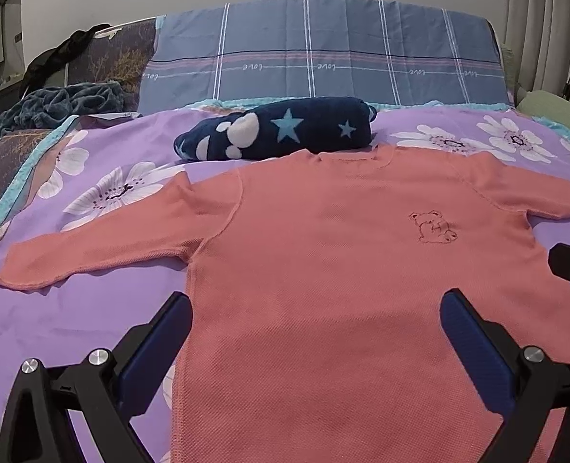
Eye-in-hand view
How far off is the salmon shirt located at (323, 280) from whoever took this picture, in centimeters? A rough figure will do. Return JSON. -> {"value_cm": 25}
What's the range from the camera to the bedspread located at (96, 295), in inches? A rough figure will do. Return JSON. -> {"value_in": 10}
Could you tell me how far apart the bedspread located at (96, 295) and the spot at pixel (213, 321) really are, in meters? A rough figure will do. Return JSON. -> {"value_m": 0.14}
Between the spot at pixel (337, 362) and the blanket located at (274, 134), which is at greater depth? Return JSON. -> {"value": "blanket located at (274, 134)"}
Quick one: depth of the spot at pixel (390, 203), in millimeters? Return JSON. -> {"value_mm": 330}
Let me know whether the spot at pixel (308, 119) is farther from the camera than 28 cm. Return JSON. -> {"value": true}
